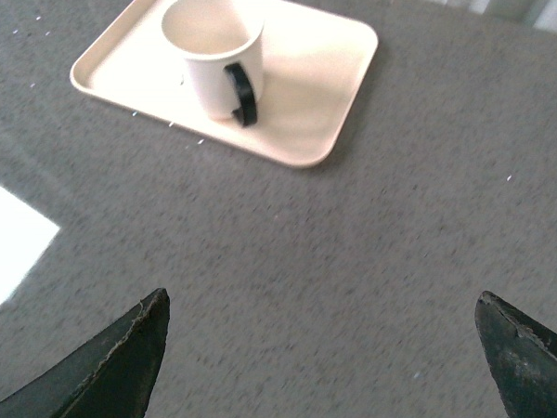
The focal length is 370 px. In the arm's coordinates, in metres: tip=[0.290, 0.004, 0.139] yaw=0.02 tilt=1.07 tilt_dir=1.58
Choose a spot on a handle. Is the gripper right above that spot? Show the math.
Handle: pixel (246, 113)
Going straight down, the gripper lands at: (293, 389)
Gap right in the picture ≈ -0.048 m
Gap up in the picture ≈ 0.223 m
Picture right, in the arm's axes = (cos(yaw), sin(yaw)) = (cos(0.02), sin(0.02)) = (1.000, 0.020)
Picture up, in the arm's axes = (-sin(yaw), cos(yaw)) = (-0.020, 1.000)
Move = gap right × picture right + gap up × picture up = -0.048 × (1.000, 0.020) + 0.223 × (-0.020, 1.000) = (-0.052, 0.222) m
Target = tip + move = (0.290, 0.004) + (-0.052, 0.222) = (0.238, 0.226) m
Length of the move = √((-0.052)² + 0.222²) = 0.228 m
Lined up (within 0.02 m)? 0.228 ≥ 0.02, so no
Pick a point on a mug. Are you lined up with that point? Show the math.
Mug: pixel (213, 28)
Going straight down, the gripper lands at: (293, 389)
Gap right in the picture ≈ -0.087 m
Gap up in the picture ≈ 0.318 m
Picture right, in the arm's axes = (cos(yaw), sin(yaw)) = (cos(0.02), sin(0.02)) = (1.000, 0.020)
Picture up, in the arm's axes = (-sin(yaw), cos(yaw)) = (-0.020, 1.000)
Move = gap right × picture right + gap up × picture up = -0.087 × (1.000, 0.020) + 0.318 × (-0.020, 1.000) = (-0.093, 0.316) m
Target = tip + move = (0.290, 0.004) + (-0.093, 0.316) = (0.197, 0.320) m
Length of the move = √((-0.093)² + 0.316²) = 0.329 m
Lined up (within 0.02 m)? 0.329 ≥ 0.02, so no
